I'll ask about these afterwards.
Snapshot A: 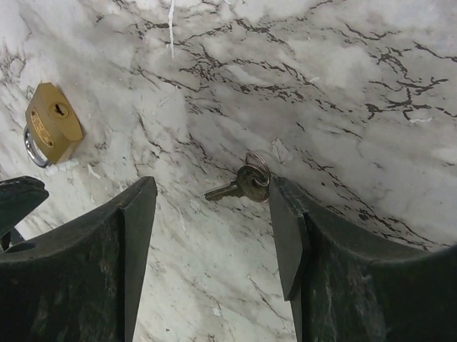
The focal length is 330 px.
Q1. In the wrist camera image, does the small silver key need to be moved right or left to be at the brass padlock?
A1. left

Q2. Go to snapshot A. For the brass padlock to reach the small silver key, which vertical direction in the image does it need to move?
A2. down

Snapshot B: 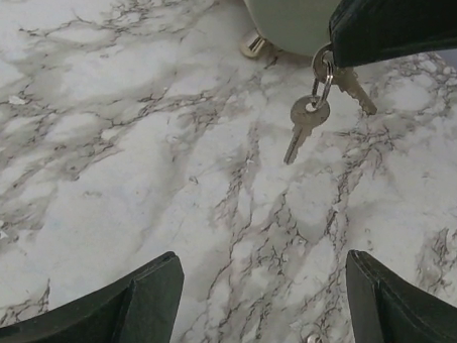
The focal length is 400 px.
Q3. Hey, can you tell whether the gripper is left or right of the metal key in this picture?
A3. left

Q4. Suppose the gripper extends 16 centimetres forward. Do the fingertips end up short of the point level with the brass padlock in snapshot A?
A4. nope

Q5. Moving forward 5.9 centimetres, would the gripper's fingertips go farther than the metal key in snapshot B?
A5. yep

